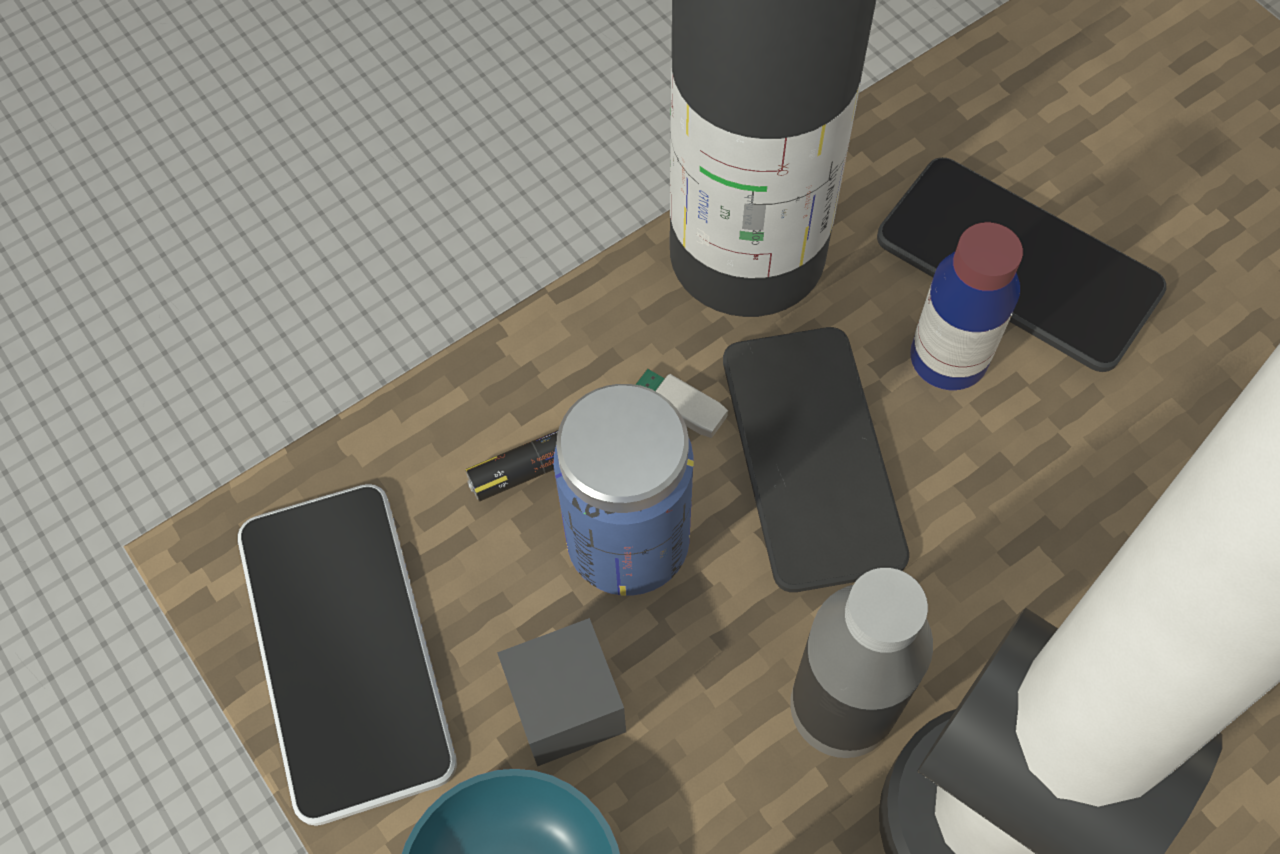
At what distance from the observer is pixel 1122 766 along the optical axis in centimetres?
44.0

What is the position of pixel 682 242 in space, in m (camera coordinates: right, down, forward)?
(0.022, -0.097, 0.730)

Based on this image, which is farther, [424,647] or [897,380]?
[897,380]

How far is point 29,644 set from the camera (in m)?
1.644

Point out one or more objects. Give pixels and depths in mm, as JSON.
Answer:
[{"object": "phone", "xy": [1055, 269], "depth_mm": 759}, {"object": "bottle", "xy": [968, 308], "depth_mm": 668}]

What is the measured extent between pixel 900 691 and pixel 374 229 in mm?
1470

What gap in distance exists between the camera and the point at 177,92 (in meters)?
2.009

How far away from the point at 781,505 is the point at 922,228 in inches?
7.40

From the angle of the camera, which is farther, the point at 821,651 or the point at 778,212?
the point at 778,212

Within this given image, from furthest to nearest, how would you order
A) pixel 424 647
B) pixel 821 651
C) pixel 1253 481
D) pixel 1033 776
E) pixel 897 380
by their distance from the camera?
pixel 897 380, pixel 424 647, pixel 821 651, pixel 1033 776, pixel 1253 481

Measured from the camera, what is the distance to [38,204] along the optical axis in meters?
1.925

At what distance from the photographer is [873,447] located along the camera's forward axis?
28.07 inches

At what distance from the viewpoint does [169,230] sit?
190.3cm

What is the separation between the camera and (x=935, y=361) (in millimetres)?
717

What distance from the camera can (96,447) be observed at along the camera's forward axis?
5.767 feet

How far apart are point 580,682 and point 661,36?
62.22 inches

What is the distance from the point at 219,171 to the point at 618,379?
137.7cm

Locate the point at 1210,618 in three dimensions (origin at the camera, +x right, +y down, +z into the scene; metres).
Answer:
(0.149, 0.050, 0.362)
